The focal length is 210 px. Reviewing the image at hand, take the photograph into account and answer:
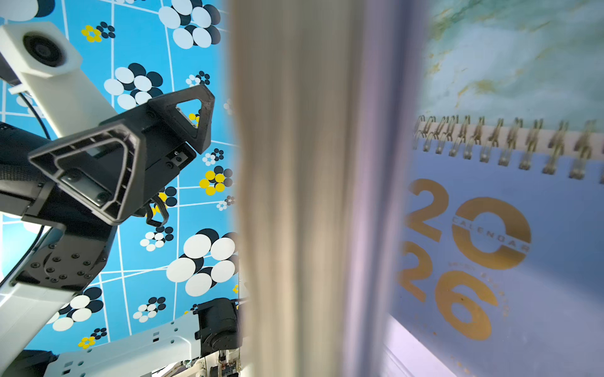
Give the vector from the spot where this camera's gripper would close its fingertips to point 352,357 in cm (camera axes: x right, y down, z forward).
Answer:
(2.3, 5.0, 3.7)

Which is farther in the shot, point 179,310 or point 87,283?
point 179,310

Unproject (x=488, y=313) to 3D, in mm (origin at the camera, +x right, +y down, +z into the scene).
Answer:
(94, 65, 113)

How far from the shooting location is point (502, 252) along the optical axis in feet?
0.355

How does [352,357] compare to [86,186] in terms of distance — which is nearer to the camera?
[352,357]

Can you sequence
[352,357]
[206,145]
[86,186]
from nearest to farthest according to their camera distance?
[352,357], [86,186], [206,145]

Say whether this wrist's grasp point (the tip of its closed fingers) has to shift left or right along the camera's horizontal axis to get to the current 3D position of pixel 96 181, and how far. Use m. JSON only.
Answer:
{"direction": "left", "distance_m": 0.162}

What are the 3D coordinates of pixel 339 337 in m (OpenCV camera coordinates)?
(0.008, 0.046, 0.068)

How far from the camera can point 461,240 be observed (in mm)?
124

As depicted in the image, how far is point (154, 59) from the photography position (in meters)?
0.560

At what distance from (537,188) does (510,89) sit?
0.198ft

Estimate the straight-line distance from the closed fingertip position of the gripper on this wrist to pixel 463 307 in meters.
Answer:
0.092

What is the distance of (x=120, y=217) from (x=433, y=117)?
25.0cm

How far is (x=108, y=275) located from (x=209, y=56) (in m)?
0.642

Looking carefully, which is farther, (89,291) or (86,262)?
(89,291)

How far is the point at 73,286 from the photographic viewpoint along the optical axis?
9.52 inches

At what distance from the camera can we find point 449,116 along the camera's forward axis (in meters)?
0.151

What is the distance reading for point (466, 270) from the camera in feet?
0.397

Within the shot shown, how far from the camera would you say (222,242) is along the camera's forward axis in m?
0.731

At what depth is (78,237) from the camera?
0.736 feet

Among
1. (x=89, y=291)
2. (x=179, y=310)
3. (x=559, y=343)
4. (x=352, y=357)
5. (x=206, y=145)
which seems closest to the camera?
(x=559, y=343)

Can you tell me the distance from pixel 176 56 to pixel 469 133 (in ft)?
2.369

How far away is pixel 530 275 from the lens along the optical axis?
0.100 metres

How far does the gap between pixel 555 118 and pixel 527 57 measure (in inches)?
1.42

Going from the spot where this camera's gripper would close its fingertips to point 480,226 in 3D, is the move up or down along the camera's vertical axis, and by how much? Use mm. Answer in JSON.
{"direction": "up", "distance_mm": 29}

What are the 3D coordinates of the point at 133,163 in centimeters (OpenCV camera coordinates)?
(-12.4, -1.4, 14.5)

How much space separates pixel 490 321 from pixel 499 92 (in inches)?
4.86
